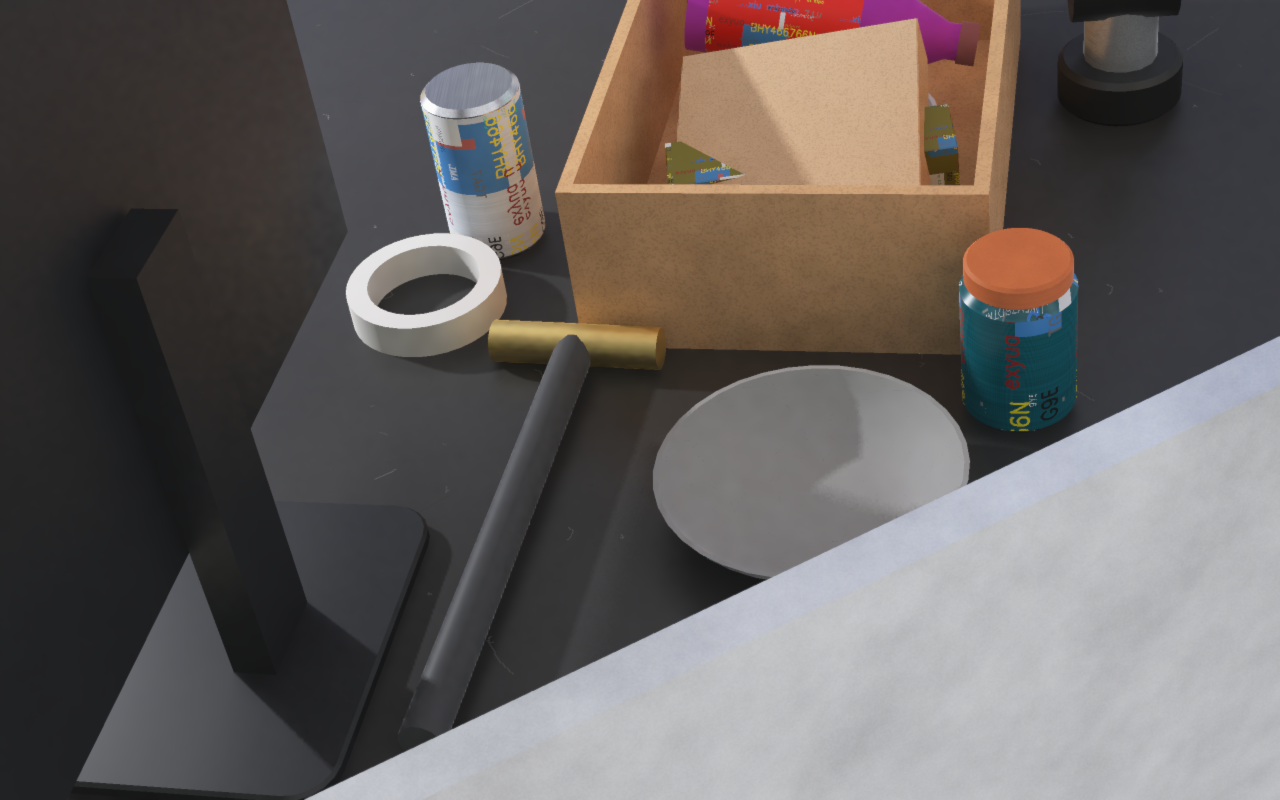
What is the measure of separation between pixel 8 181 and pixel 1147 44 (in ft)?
2.730

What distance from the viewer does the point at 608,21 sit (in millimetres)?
1624

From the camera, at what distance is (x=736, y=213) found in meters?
1.214

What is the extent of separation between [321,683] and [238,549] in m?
0.095

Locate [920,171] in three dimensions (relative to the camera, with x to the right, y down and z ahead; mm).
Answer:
(176, -143, 1271)

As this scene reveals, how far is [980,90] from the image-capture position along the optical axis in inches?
57.98

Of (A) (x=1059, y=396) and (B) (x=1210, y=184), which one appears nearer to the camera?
(A) (x=1059, y=396)

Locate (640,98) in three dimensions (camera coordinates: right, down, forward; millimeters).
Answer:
(0, -209, 1406)

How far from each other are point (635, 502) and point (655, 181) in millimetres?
329

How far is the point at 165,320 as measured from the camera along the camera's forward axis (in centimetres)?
95.9

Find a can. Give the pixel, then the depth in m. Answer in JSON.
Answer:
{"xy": [484, 157], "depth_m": 1.332}

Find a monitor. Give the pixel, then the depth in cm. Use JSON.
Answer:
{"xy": [168, 415], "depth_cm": 98.4}

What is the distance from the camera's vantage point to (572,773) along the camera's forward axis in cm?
62.6

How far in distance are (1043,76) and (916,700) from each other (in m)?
0.884

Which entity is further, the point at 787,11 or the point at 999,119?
the point at 787,11

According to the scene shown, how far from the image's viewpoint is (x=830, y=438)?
119.6 centimetres

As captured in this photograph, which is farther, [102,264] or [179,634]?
[179,634]

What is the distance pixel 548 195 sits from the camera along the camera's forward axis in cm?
144.4

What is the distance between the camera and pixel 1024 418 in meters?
1.176
